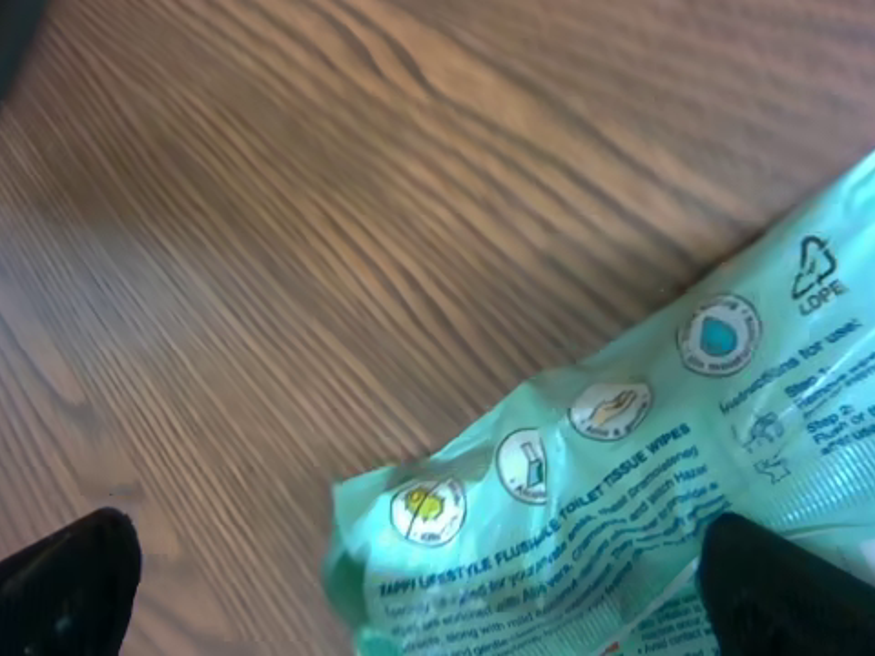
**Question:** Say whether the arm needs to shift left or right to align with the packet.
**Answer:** right

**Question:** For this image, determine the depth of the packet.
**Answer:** 88 mm, roughly.

